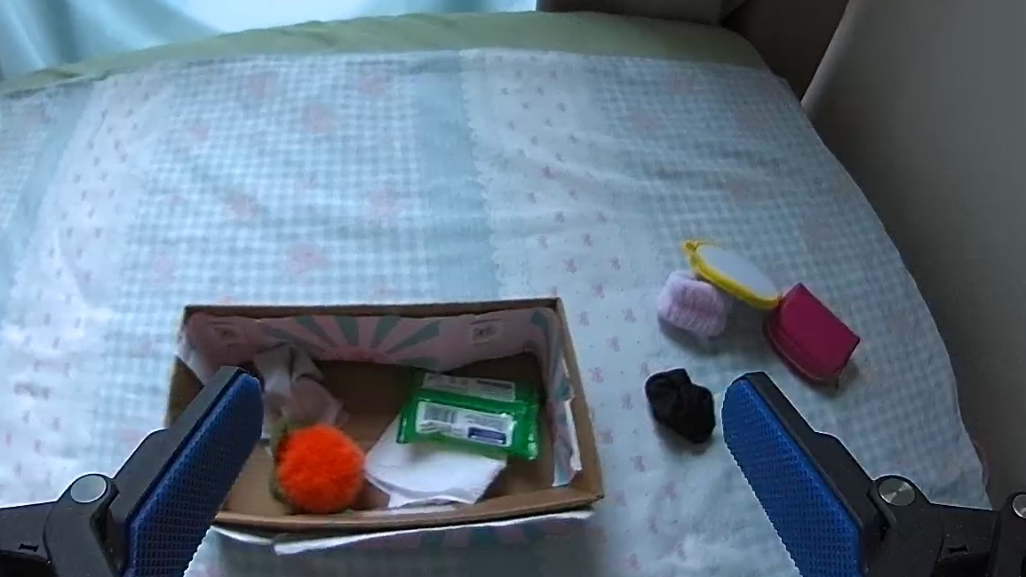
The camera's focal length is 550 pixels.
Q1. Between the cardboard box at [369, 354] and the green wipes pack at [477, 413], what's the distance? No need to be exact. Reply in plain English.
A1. About 11 centimetres.

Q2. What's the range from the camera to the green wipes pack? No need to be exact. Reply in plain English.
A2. 44 centimetres or so.

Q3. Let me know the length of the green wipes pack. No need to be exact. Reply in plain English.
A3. 11 centimetres, roughly.

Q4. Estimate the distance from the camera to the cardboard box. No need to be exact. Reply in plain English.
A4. Approximately 47 centimetres.

